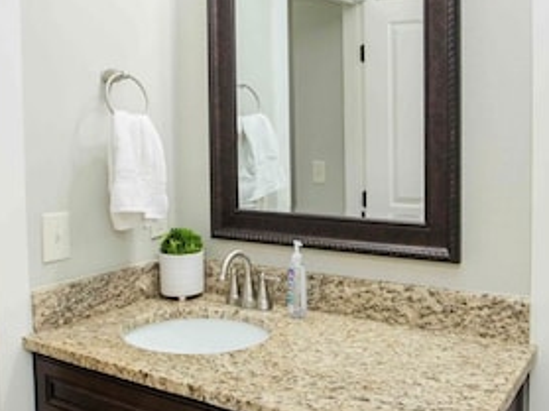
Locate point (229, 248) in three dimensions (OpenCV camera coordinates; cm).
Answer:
(-13, 13, 190)

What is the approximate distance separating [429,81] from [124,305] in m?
1.10

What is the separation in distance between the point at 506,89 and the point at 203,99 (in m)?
0.95

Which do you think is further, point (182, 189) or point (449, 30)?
point (182, 189)

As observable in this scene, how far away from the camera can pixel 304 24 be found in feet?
5.61

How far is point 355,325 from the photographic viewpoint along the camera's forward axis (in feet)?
5.18

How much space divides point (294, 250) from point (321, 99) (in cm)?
45

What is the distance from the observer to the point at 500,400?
112cm

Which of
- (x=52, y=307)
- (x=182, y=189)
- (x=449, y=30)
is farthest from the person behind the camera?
(x=182, y=189)

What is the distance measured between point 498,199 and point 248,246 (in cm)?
78

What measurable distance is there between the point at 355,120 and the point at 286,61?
0.29 m

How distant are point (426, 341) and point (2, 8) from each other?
130 centimetres

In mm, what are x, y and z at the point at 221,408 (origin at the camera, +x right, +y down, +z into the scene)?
(-99, 403, 1245)

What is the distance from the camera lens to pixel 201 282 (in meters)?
1.88

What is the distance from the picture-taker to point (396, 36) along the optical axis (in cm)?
151

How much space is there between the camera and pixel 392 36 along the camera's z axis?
1515 mm

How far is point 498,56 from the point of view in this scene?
4.38 ft

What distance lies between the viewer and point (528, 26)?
1283mm

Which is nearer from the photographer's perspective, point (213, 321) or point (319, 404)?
point (319, 404)

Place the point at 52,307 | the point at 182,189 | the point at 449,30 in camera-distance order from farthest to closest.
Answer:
the point at 182,189, the point at 52,307, the point at 449,30

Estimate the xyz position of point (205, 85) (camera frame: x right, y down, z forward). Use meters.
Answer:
(-0.21, -0.38, 1.88)

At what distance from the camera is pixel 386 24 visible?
1.52m

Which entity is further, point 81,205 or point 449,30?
point 81,205
